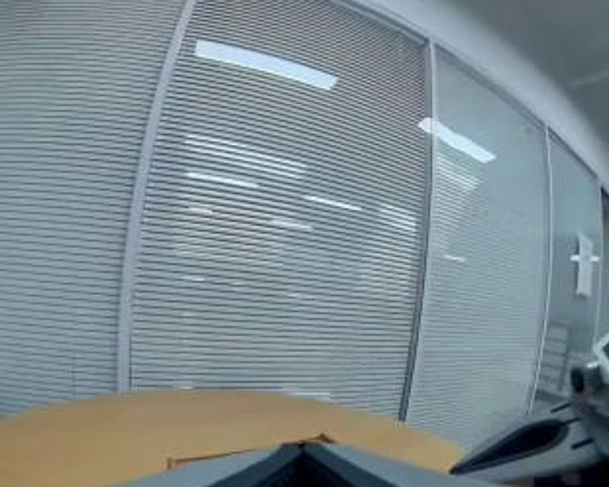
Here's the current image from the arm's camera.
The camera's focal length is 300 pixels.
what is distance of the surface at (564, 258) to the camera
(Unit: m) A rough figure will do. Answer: 1.67 m
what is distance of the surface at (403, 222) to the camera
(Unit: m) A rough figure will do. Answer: 1.18 m
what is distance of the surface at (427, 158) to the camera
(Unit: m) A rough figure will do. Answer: 1.27 m
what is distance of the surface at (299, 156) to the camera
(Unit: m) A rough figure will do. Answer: 1.05 m
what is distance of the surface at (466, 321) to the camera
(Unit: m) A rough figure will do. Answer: 1.25 m
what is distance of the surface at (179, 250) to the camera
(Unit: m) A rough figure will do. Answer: 0.88 m
